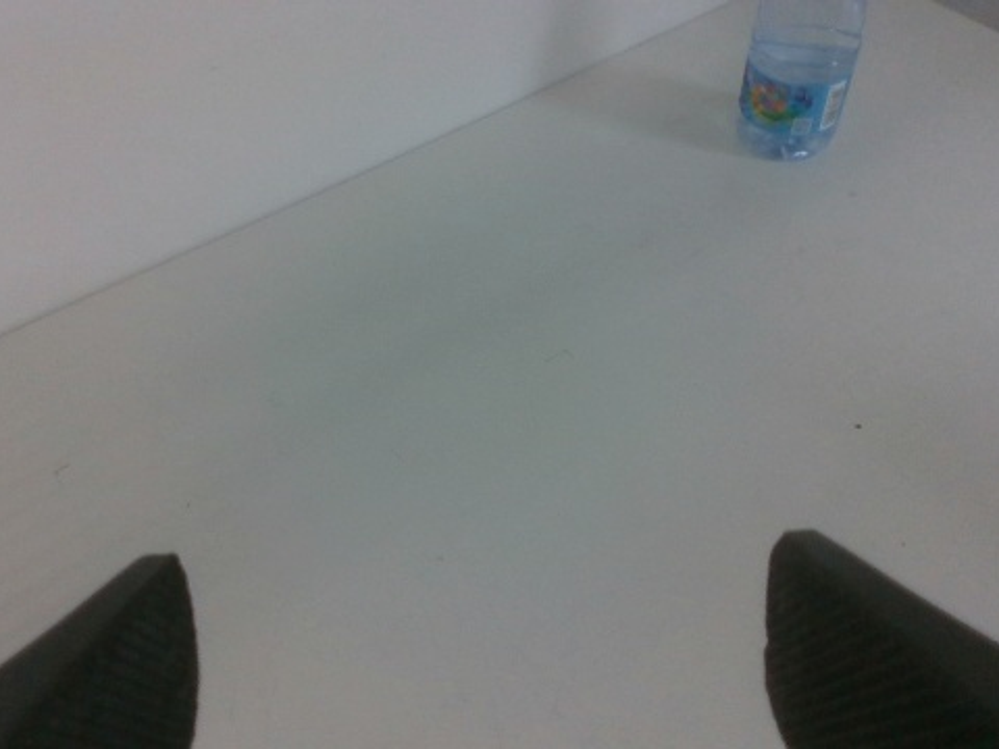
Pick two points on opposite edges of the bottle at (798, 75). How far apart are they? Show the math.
True size ≈ 6.2 cm
Edge pixels: (746, 64), (848, 86)
Size in the image = sqrt((848 - 746)^2 + (86 - 64)^2) = 104 px
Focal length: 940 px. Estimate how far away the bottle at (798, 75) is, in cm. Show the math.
Distance from the camera = focal length * true size / size in the image = 940 * 6.2 / 104 = 56.0 cm
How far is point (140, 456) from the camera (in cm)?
50.7
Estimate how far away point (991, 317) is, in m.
0.519
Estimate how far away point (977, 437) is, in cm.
46.8
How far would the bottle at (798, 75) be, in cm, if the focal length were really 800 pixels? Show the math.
Distance from the camera = focal length * true size / size in the image = 800 * 6.2 / 104 = 47.7 cm
